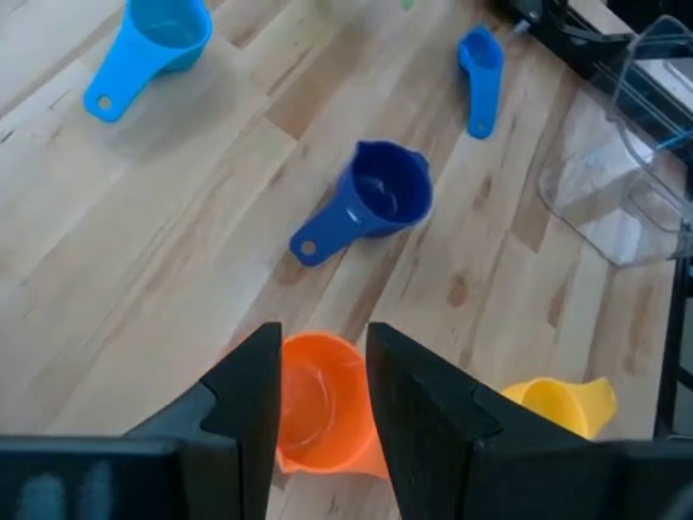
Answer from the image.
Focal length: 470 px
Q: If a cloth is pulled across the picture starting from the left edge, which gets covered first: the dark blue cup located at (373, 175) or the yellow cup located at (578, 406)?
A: the dark blue cup
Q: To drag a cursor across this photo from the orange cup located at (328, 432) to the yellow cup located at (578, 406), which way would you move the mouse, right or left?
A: right
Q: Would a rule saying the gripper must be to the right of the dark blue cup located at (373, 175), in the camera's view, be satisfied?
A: no
